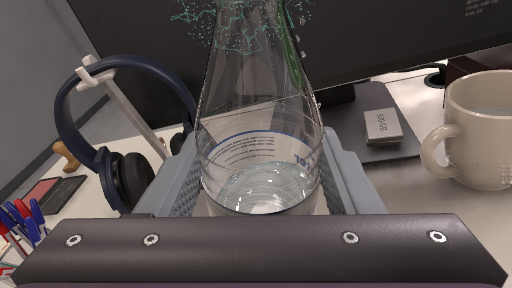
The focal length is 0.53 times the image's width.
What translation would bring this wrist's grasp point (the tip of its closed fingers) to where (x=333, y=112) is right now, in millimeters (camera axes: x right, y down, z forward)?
(120, -50, 276)

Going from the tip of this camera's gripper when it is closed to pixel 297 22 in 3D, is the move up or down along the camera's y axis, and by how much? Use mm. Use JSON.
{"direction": "up", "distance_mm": 129}

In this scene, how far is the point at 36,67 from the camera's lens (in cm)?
262.9

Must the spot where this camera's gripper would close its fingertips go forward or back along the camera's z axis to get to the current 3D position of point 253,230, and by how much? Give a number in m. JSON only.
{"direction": "back", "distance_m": 0.092}

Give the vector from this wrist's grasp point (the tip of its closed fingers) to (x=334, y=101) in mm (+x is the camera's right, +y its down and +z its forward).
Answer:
(122, -68, 278)

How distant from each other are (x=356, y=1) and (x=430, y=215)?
26.7 centimetres

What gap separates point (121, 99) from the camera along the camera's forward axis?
0.315 m

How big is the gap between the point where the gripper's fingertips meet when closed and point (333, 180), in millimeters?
60

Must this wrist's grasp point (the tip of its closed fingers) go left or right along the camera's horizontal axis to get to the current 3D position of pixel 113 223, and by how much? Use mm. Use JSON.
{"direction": "left", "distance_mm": 43}

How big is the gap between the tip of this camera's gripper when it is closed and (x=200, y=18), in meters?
0.205

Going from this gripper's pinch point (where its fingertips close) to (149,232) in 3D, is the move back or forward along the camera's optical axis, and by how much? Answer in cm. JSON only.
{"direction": "back", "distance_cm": 9.0}

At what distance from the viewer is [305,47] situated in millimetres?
308

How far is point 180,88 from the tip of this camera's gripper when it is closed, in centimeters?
14.8

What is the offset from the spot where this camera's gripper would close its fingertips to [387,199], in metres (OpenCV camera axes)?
(0.141, 0.061, 0.139)

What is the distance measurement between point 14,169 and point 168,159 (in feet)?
9.688

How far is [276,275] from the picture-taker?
0.060 metres

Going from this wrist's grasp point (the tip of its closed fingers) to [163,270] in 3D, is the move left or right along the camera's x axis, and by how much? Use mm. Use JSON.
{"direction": "left", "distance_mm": 24}

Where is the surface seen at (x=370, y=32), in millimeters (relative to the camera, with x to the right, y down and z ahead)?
(121, -118, 292)

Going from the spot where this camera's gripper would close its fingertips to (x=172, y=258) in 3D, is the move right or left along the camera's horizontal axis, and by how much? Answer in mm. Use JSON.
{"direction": "left", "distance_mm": 23}

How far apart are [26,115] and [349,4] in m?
3.072
